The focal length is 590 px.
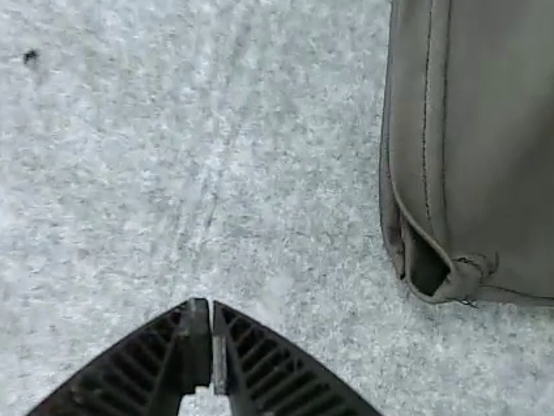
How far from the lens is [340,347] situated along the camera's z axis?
0.22m

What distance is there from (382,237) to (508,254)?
0.04 m

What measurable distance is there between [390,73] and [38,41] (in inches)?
4.93

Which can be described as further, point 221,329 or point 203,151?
point 203,151

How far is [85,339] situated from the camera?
0.741 ft

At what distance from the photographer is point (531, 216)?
0.711 ft

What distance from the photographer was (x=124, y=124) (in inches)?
8.39

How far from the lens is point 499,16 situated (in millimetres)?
208

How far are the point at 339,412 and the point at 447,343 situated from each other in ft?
0.46

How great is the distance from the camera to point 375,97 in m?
0.21

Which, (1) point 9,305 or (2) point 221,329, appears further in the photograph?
(1) point 9,305

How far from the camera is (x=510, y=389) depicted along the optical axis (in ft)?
0.74

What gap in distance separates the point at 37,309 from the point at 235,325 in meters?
0.14

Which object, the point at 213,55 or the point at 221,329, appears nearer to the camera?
the point at 221,329

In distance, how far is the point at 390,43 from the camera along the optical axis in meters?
0.21

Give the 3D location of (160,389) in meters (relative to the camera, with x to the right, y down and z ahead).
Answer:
(-0.020, 0.031, 0.102)

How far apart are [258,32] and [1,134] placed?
0.332 ft

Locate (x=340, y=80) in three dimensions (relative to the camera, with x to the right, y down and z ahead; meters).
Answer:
(0.022, -0.044, 0.210)

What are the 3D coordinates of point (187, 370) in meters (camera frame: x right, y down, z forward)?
(-0.018, 0.033, 0.120)

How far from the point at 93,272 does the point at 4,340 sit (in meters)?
0.05

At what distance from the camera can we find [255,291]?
22.1 centimetres
